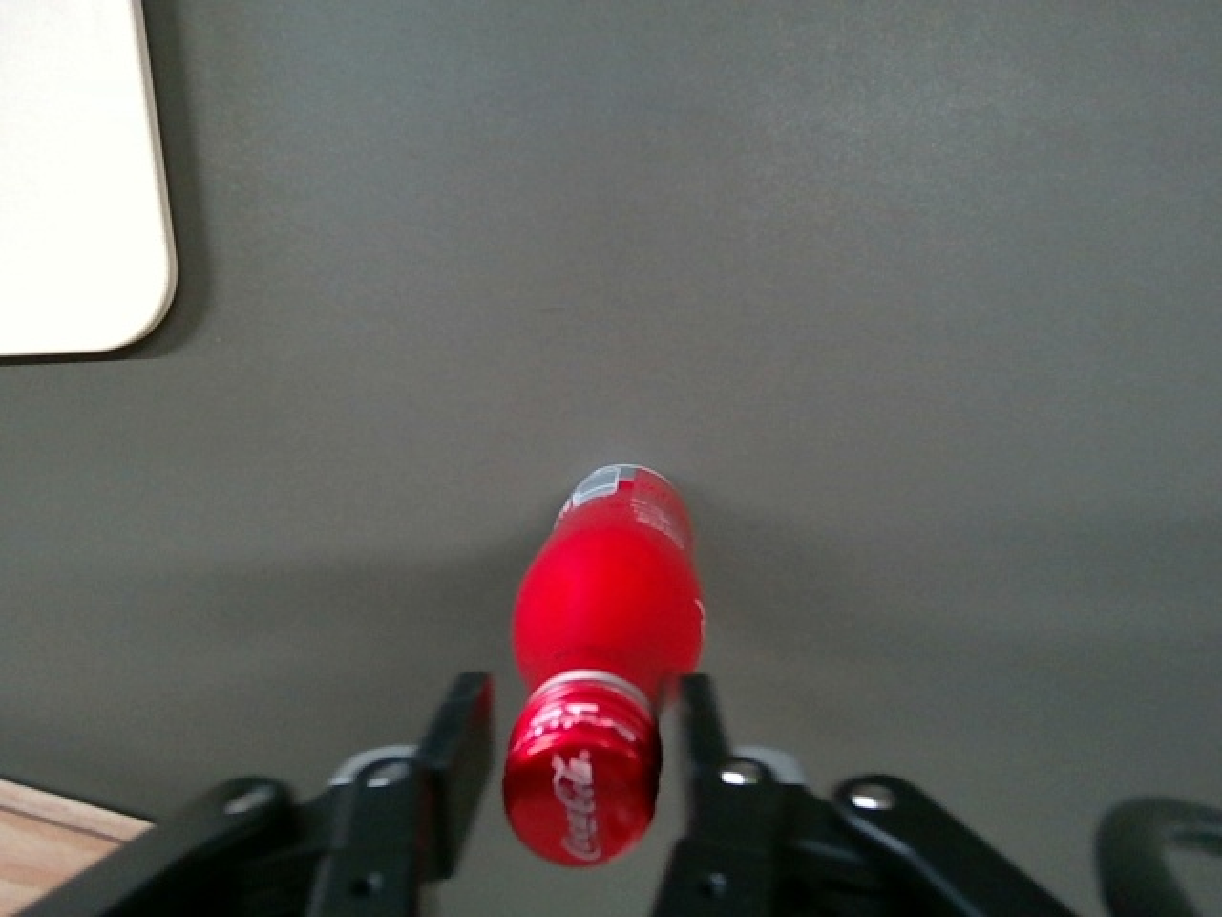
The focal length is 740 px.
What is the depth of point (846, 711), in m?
0.319
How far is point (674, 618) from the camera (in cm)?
16.8
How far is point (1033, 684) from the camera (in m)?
0.316
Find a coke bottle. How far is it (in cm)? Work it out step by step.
Position in the image: (608, 612)
Edges: (517, 659), (688, 671)
Size in pixels = √((688 - 517)² + (671 - 659)²) = 171 px
Actual size ≈ 3.8 cm
Depth = focal length × actual size / size in pixels = 740 × 3.8 / 171 = 16.4 cm
